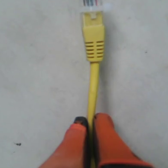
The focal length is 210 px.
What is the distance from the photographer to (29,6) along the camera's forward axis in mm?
121

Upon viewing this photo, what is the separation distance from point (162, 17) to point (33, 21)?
0.257ft

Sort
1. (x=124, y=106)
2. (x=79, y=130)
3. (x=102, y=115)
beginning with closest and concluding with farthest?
(x=79, y=130), (x=102, y=115), (x=124, y=106)

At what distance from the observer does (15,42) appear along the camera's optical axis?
0.410ft

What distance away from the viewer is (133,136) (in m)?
0.146

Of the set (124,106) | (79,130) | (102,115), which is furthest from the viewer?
(124,106)

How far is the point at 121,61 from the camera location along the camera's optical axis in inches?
5.23

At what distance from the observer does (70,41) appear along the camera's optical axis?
0.127 metres

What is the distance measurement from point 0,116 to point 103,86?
67 mm

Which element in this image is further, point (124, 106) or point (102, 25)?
point (124, 106)

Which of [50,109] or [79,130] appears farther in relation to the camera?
[50,109]

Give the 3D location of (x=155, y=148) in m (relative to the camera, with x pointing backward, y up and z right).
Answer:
(-0.150, -0.045, 0.050)

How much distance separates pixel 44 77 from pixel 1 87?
0.087 ft

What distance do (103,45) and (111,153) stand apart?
0.053 metres

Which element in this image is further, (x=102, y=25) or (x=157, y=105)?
(x=157, y=105)

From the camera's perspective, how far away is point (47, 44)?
4.99 inches

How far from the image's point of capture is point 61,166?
0.233 ft

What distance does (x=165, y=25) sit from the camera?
0.425ft

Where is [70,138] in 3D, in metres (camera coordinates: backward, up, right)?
(-0.091, -0.023, -0.006)

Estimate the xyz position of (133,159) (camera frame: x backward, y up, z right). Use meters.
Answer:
(-0.076, -0.027, 0.018)

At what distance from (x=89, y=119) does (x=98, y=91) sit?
30 millimetres

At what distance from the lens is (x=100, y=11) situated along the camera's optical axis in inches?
3.99
